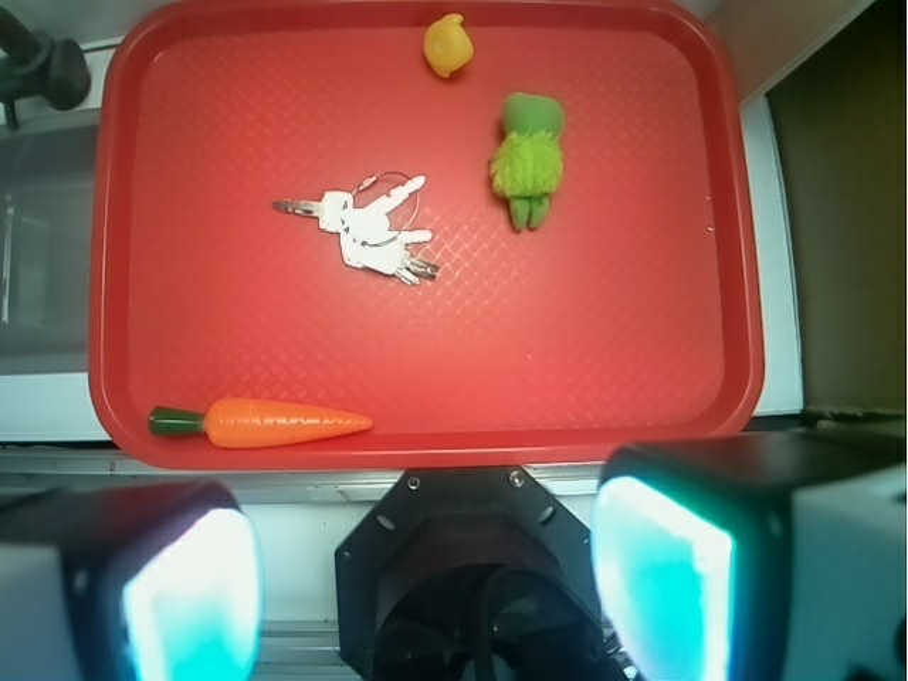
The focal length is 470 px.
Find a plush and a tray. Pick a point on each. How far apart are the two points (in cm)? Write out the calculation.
Plush: pixel (527, 159), depth ≈ 26.6 cm
Tray: pixel (568, 341), depth ≈ 29.2 cm
Gap across the image ≈ 10.8 cm
Depth gap = 29.2 − 26.6 = 2.6 cm
Distance = √(gap across the image² + depth gap²) = √(10.8² + 2.6²) = 11.1 cm
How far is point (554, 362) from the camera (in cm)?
29.1
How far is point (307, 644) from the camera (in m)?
0.279
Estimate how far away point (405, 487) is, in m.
0.272
